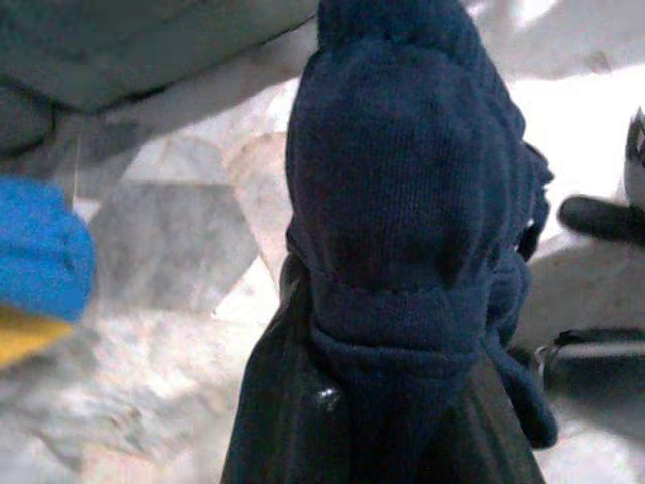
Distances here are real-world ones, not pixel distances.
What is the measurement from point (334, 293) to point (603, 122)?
873mm

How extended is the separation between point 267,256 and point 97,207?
1.580 ft

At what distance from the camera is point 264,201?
2.871 feet

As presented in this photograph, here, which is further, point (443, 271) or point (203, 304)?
point (203, 304)

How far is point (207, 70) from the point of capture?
0.993 meters

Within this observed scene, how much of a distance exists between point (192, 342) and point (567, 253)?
28.67 inches

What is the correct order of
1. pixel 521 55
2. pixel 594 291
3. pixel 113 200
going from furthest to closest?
pixel 113 200
pixel 521 55
pixel 594 291

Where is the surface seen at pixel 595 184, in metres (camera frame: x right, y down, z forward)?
(0.475, -0.102, 0.704)

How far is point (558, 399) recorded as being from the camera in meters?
0.377

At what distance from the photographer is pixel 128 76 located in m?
0.927

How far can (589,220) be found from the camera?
67.5 centimetres

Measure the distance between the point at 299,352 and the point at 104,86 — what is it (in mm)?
1098

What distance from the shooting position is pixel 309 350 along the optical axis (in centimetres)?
6.1

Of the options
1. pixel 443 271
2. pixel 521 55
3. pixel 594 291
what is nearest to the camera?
pixel 443 271

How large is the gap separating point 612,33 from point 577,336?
0.691 m

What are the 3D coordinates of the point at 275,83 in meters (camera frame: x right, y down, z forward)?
(-0.115, -0.372, 0.944)

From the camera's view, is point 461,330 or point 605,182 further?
point 605,182

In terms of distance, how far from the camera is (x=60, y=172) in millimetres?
1049

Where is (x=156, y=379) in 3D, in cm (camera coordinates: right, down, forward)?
(-35.2, 28.9, 84.5)

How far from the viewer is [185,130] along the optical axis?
978 mm

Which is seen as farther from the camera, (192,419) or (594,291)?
(192,419)

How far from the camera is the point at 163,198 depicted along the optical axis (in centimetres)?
94.8

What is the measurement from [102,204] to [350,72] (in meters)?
1.085
